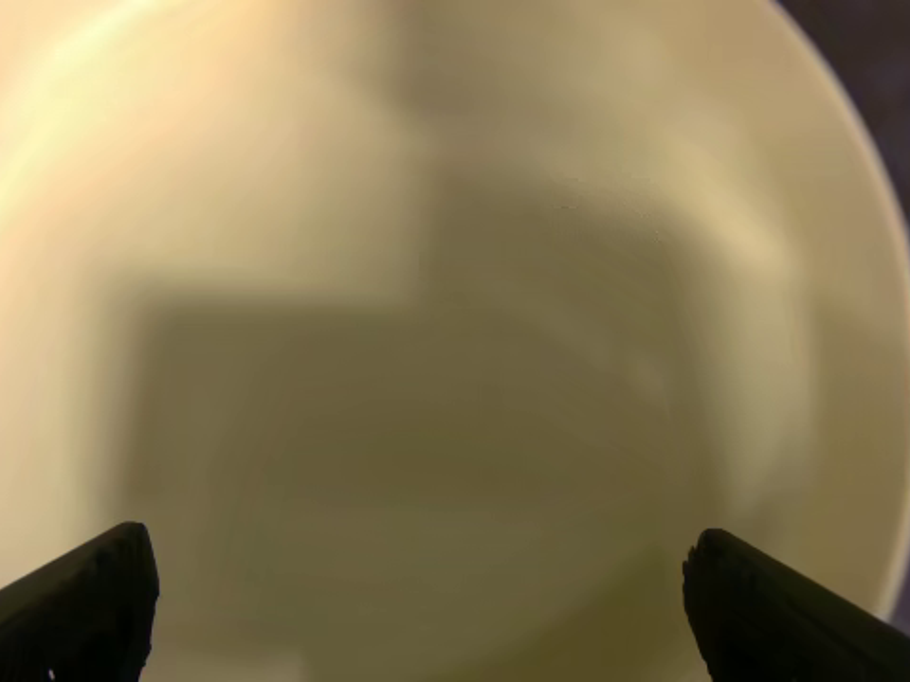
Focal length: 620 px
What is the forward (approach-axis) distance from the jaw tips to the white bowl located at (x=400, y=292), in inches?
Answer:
1.6
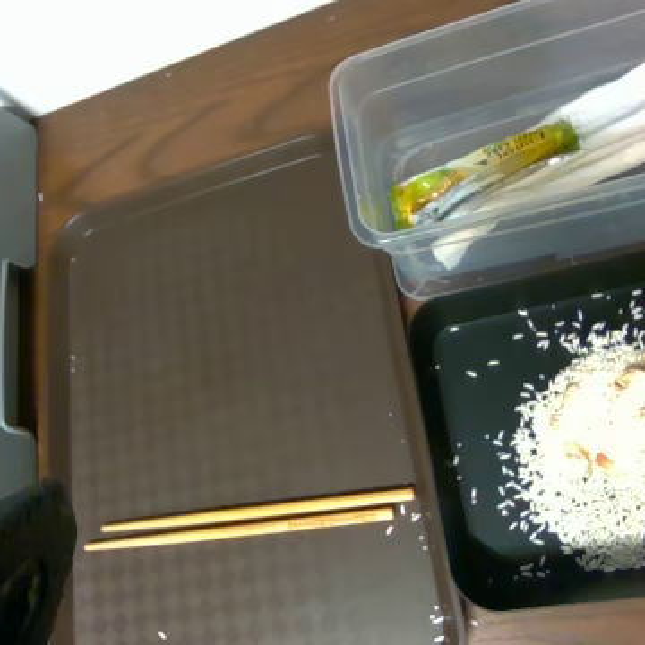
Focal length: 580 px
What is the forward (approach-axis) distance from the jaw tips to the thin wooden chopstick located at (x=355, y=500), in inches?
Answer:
9.2
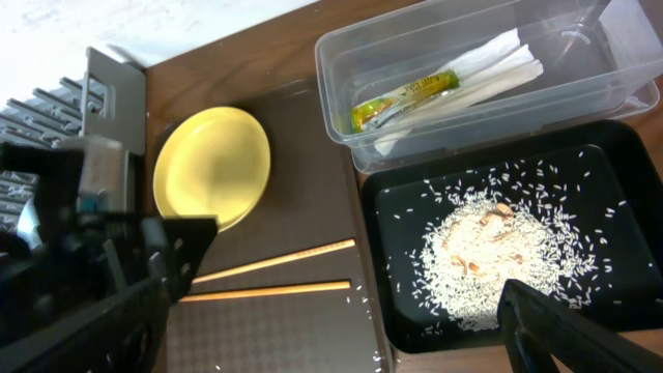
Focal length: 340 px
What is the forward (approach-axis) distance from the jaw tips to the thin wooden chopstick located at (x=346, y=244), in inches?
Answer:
10.3
